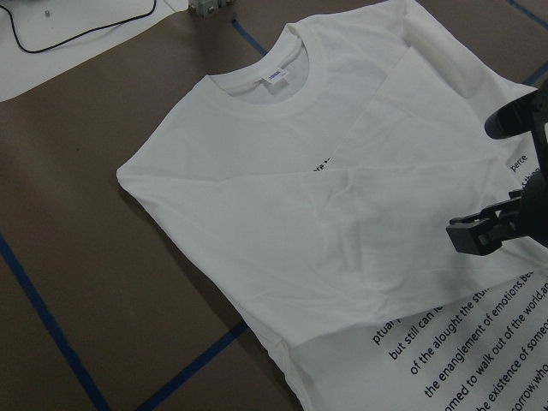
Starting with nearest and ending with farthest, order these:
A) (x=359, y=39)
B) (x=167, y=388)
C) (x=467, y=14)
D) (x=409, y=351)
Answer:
(x=167, y=388)
(x=409, y=351)
(x=359, y=39)
(x=467, y=14)

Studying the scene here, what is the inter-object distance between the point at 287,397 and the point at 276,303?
3.46 inches

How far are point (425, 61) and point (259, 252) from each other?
0.378m

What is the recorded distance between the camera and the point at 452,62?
1.850ft

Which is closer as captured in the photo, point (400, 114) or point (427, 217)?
point (427, 217)

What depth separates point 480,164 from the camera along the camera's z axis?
0.497 m

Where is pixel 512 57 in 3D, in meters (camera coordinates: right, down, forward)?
(0.352, -0.222, 0.586)

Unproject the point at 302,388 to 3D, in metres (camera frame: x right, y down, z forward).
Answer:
(0.027, 0.170, 0.375)

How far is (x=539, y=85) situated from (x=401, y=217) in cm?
31.7

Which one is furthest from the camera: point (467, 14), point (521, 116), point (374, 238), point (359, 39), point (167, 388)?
point (467, 14)

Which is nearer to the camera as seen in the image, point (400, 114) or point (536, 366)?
point (536, 366)

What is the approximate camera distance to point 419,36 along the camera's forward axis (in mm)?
589

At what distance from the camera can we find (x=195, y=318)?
0.399 m

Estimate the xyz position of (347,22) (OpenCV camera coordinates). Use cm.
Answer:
(10.9, -27.6, 59.4)

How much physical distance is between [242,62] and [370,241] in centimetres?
30.0

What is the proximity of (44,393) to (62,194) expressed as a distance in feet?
0.670

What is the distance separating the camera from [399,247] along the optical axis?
0.444 meters

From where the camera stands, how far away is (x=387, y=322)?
0.408 metres

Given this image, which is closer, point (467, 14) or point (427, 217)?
point (427, 217)

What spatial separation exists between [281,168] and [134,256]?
19.5 centimetres

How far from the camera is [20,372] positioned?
367mm

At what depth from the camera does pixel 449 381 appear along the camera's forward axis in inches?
15.26

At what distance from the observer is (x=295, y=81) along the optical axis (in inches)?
21.20
